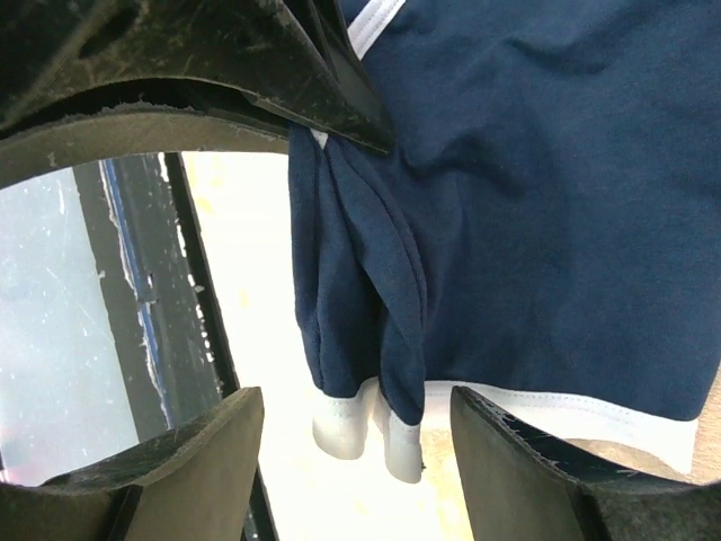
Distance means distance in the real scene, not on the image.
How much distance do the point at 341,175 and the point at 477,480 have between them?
7.9 centimetres

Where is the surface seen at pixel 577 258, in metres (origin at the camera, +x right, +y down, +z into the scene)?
(0.066, -0.004, 0.148)

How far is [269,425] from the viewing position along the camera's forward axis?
10.55 inches

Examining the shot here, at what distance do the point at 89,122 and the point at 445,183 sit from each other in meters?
0.113

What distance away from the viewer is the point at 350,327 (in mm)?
128

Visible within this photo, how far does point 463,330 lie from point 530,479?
3.54 inches

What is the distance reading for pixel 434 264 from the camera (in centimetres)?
16.2

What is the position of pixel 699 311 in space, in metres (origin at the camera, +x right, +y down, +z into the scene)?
(0.092, 0.011, 0.131)

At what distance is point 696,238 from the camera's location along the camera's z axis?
13.0cm

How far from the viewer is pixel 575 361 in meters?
0.151

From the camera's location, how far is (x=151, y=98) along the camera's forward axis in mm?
79

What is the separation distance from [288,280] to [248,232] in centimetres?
3.6

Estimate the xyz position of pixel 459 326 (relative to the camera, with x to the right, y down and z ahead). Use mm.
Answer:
(33, 19, 166)

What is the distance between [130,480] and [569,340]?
0.420 feet

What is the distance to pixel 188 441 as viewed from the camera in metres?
0.092

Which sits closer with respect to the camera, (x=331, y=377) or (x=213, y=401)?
(x=331, y=377)

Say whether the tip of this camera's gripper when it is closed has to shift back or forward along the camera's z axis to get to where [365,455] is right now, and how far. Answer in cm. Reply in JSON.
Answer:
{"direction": "forward", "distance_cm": 8.1}

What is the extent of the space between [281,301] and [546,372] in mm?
136

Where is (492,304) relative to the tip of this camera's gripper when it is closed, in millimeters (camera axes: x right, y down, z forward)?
(46, -26, 16)

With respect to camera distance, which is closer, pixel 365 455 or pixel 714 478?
pixel 714 478

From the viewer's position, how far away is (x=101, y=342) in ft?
1.213

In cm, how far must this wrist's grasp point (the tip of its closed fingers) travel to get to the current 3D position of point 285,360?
11.2

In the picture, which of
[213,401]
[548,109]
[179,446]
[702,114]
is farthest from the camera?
[213,401]

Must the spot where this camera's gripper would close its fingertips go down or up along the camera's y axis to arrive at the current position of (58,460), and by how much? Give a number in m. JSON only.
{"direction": "down", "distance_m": 0.150}

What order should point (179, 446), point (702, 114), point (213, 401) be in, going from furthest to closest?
point (213, 401)
point (702, 114)
point (179, 446)

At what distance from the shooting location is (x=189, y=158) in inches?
10.92

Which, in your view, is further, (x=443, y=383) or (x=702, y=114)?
(x=443, y=383)
